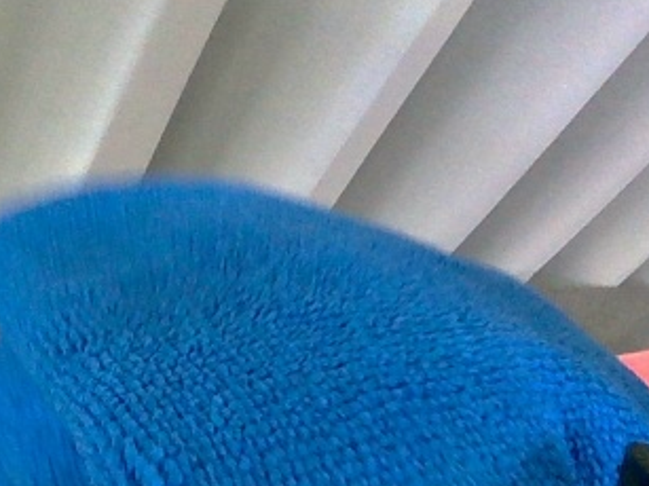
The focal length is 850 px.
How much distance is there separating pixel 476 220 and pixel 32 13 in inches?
15.26

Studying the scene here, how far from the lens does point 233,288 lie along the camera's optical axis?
0.364 feet

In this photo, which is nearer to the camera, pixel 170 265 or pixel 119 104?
pixel 170 265

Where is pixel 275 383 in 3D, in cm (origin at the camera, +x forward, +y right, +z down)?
(9.4, -0.5, 1.6)

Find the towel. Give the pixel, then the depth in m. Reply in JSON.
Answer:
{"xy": [349, 432], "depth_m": 0.091}

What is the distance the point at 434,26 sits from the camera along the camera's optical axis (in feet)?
1.65

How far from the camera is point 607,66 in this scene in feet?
1.93

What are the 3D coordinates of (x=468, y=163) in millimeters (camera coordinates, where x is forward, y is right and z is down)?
(645, 109, -59)

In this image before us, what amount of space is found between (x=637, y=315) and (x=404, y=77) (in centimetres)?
49.6

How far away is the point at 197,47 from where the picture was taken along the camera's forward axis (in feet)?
1.54

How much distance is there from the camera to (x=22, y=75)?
454mm

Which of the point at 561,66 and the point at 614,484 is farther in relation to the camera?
the point at 561,66

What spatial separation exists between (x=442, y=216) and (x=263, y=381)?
59.9cm

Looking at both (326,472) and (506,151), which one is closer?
(326,472)

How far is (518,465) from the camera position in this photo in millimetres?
97

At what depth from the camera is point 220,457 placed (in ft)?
0.27

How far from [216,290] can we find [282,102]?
1.427 feet

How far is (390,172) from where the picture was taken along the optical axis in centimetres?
65.2
